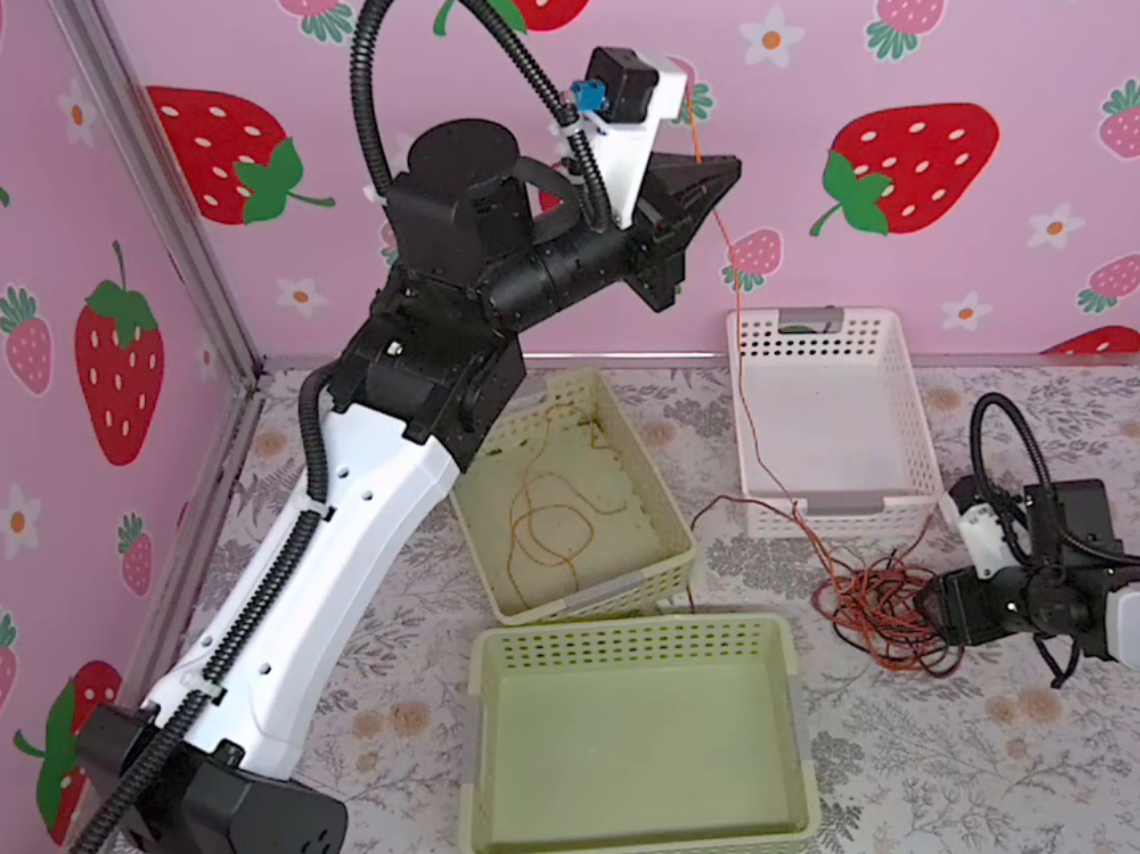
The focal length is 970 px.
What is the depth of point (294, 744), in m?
0.463
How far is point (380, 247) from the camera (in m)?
1.143
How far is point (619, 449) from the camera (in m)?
1.120
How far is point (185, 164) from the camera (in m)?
1.061
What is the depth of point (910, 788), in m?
0.892
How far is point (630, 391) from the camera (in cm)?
120.9
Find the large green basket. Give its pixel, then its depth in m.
(595, 743), 0.917 m
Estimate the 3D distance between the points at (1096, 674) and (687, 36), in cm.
75.0
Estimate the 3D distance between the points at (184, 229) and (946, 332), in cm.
91.2
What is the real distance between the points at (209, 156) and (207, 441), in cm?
35.2
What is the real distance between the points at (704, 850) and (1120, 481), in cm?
66.1
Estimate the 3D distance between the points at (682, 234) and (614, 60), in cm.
10.1
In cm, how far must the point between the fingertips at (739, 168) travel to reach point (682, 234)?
9.6
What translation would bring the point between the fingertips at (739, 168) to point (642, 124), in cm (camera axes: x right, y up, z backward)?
-6.1, -0.4, 9.4
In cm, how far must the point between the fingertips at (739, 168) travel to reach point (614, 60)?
14.1
